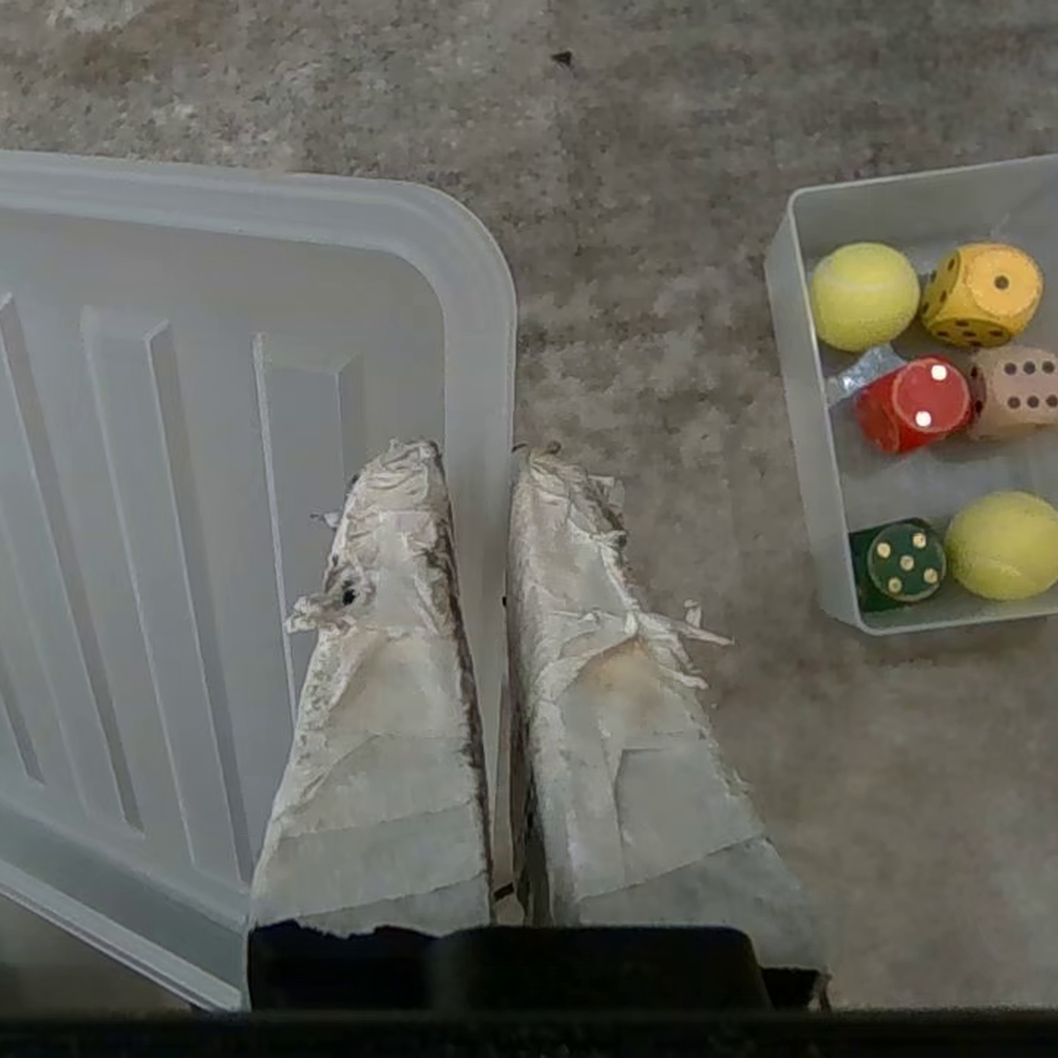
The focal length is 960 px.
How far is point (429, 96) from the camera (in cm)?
66.8
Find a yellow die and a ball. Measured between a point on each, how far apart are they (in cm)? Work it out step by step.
Yellow die: at (982, 296), depth ~ 57.4 cm
Ball: at (864, 296), depth ~ 57.2 cm
Difference in the image plane ~ 7.3 cm
Depth difference = 57.4 - 57.2 = 0.2 cm
Distance = sqrt(difference in the image plane**2 + depth difference**2) = sqrt(7.3**2 + 0.2**2) = 7.3 cm
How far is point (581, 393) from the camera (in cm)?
64.2
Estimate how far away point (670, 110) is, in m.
0.656
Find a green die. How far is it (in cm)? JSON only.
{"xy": [897, 563], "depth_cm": 56.5}
